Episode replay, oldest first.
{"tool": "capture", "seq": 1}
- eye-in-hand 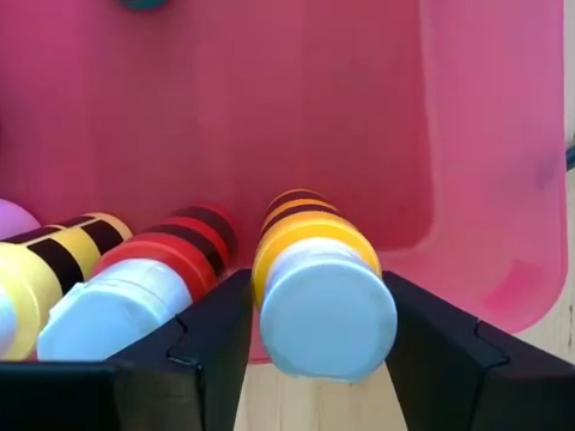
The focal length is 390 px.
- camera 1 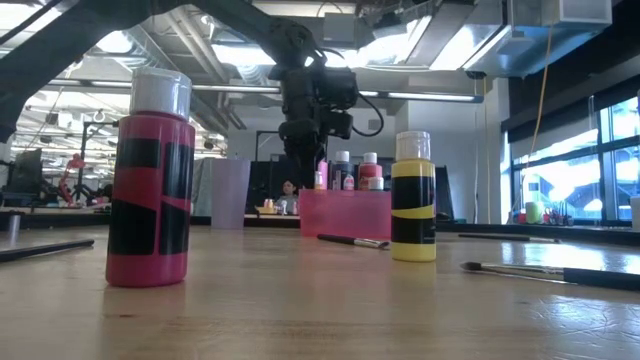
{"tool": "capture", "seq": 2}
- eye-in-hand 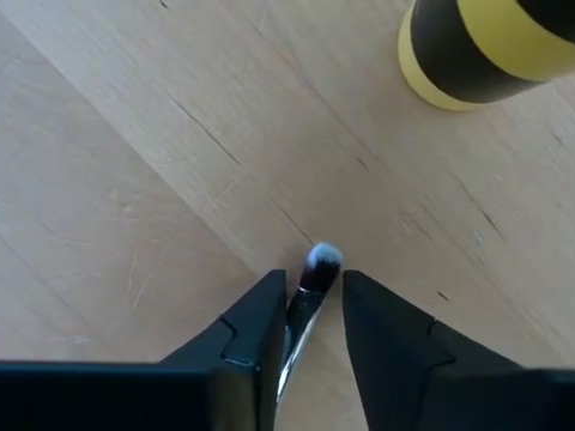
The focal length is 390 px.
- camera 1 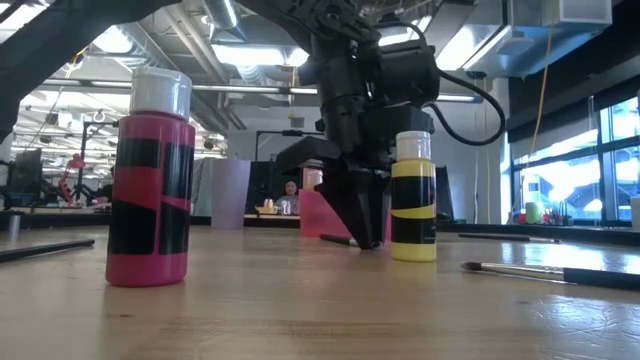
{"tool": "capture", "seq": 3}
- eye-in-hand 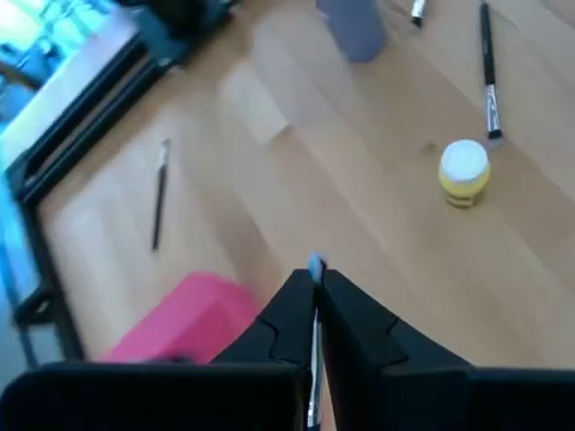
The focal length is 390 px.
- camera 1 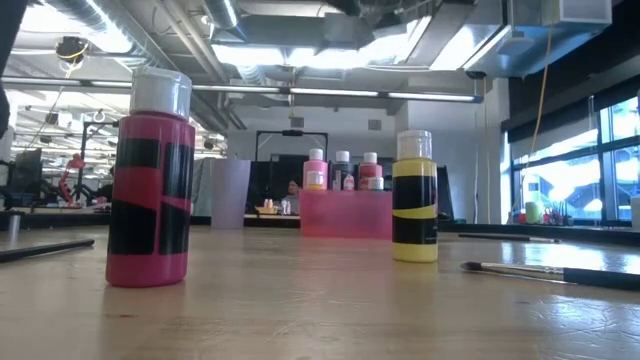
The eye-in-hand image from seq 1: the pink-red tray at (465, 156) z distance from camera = 17.2 cm
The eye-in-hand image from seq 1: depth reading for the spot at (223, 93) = 16.4 cm
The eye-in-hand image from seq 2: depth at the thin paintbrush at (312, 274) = 10.3 cm
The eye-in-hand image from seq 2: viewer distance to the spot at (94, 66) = 9.8 cm
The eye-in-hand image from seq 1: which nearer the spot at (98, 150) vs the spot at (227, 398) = the spot at (227, 398)
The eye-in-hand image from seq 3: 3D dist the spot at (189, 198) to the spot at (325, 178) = 16.8 cm
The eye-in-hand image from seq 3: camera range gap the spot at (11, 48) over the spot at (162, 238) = 168.7 cm
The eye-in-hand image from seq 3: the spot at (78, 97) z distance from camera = 54.7 cm
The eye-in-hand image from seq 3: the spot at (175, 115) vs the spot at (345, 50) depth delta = 9.8 cm
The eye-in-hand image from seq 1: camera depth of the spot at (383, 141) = 17.0 cm
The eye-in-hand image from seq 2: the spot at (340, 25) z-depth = 9.7 cm
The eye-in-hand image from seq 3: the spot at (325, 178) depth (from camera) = 39.2 cm
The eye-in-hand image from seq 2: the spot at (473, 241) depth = 10.3 cm
